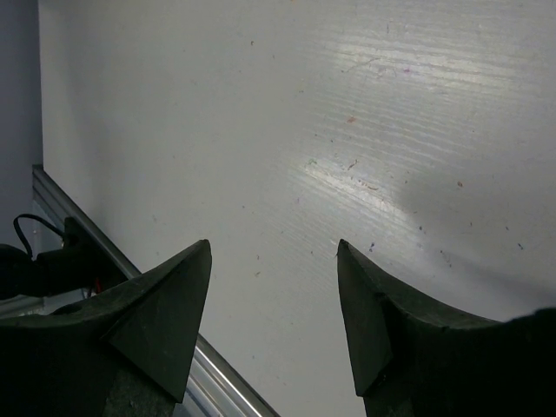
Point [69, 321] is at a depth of 6.1 cm.
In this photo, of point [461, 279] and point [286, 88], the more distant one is point [286, 88].
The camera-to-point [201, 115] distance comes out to 30.3 cm.
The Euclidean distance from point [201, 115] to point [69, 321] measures 26.5 cm.
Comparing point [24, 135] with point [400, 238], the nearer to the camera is point [400, 238].
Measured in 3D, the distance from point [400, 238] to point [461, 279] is 3.8 cm.
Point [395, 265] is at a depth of 20.2 cm.
